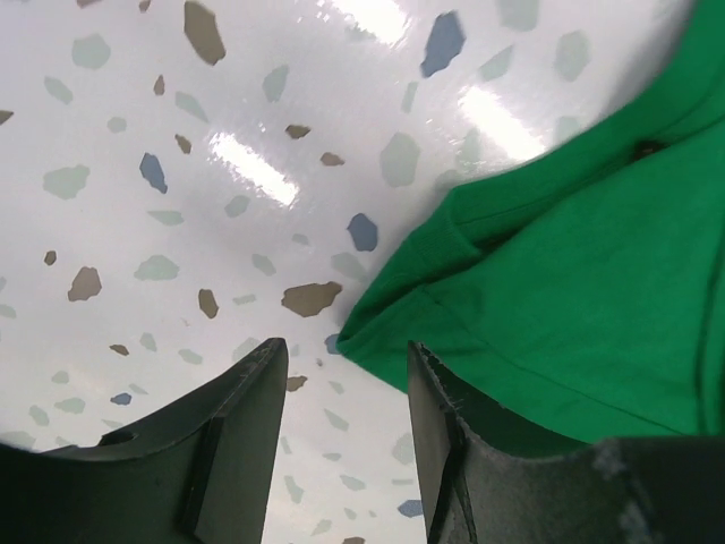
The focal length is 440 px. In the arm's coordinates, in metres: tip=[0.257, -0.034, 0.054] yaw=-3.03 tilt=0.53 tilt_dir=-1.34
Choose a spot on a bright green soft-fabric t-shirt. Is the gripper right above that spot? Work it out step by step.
Bright green soft-fabric t-shirt: at (562, 280)
Going straight down, the gripper lands at: (355, 306)
Offset right in the image ≈ 0.081 m
Offset up in the image ≈ 0.015 m
Image right, in the arm's axes = (cos(yaw), sin(yaw)) = (cos(-3.03), sin(-3.03)) = (-0.994, -0.111)
Image up, in the arm's axes = (-sin(yaw), cos(yaw)) = (0.111, -0.994)
Move = offset right * image right + offset up * image up = 0.081 * (-0.994, -0.111) + 0.015 * (0.111, -0.994) = (-0.079, -0.024) m
Goal = tip + move = (0.257, -0.034) + (-0.079, -0.024) = (0.178, -0.058) m
Distance to move = sqrt((-0.079)^2 + (-0.024)^2) = 0.083 m
Lined up (within 0.02 m)? 0.083 >= 0.02, so no
